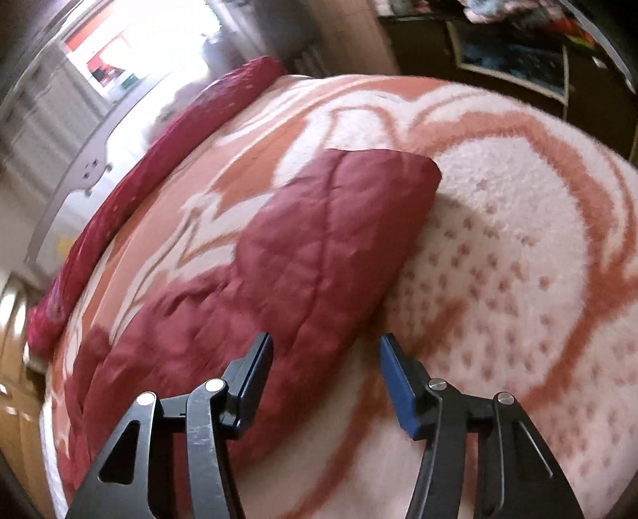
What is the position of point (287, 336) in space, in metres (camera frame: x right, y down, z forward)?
(-0.020, 0.035, 0.133)

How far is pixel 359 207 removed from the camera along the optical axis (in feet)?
0.460

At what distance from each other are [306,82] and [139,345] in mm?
664

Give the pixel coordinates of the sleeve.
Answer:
(319,256)

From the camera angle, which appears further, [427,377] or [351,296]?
[351,296]

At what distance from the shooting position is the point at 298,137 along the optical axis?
32.3cm

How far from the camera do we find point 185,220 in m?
0.376

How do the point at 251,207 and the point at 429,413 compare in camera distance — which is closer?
the point at 429,413

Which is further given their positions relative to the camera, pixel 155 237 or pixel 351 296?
pixel 155 237

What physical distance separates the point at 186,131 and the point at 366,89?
2.087ft

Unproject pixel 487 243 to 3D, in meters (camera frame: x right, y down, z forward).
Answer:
(0.095, -0.017, 0.119)

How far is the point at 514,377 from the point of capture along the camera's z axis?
84 millimetres

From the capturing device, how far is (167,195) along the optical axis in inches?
20.95

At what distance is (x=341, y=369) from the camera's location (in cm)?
13.8

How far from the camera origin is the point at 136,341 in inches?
5.54

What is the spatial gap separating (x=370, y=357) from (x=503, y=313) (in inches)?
3.08

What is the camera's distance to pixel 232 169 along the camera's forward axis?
387 mm
